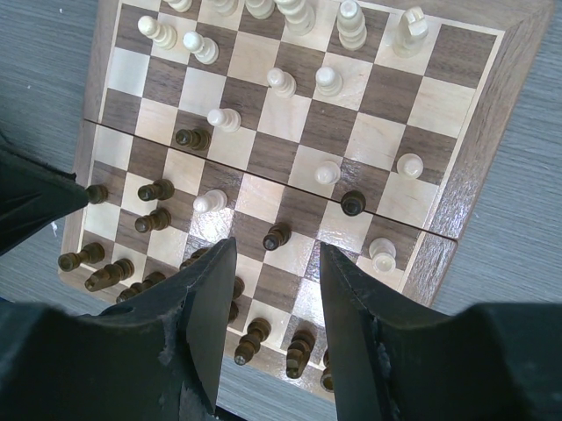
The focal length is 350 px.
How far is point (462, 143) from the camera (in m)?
0.203
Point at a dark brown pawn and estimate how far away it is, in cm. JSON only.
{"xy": [92, 253], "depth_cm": 27.2}
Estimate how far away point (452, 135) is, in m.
0.204
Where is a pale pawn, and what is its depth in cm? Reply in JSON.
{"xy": [162, 34], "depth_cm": 22.5}
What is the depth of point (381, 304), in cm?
8.1
